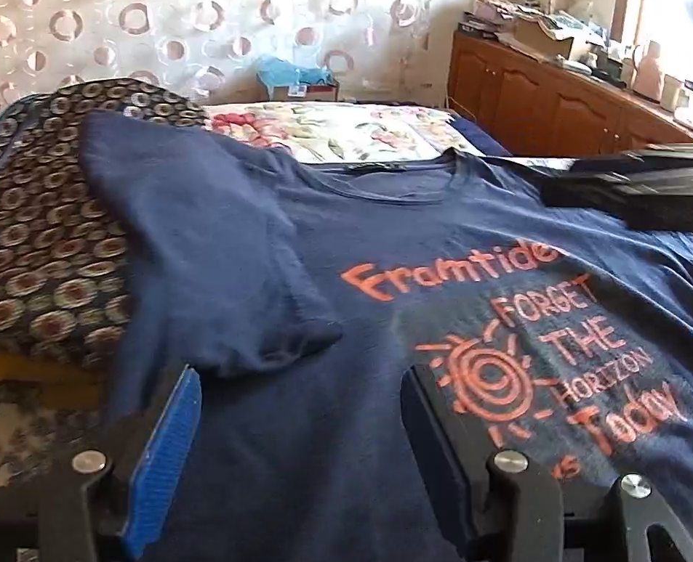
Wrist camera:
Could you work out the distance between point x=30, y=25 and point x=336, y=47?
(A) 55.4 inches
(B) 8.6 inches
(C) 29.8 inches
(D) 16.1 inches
(A) 55.4 inches
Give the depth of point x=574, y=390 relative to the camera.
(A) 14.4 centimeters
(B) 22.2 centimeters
(B) 22.2 centimeters
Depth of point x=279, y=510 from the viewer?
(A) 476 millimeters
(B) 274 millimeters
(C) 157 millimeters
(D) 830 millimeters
(C) 157 millimeters
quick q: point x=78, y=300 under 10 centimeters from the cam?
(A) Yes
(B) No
(B) No
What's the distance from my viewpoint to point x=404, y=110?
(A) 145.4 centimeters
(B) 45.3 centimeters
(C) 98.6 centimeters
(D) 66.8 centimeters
(A) 145.4 centimeters
